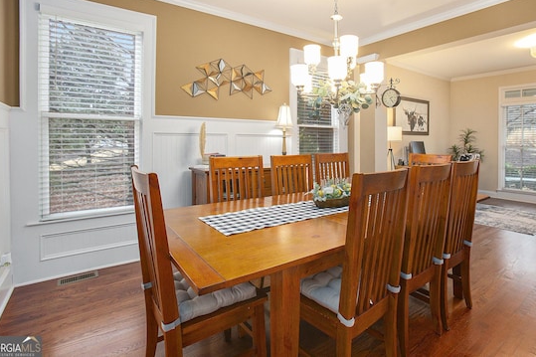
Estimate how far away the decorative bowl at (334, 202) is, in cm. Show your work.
Edge pixels: (315, 205), (349, 200)
True size ≈ 23.2 cm
Apparent size = √((349 - 315)² + (205 - 200)²) = 34 px
Focal length ≈ 300 px
Depth = focal length · true size / apparent size = 300 · 23.2 / 34 = 204.7 cm
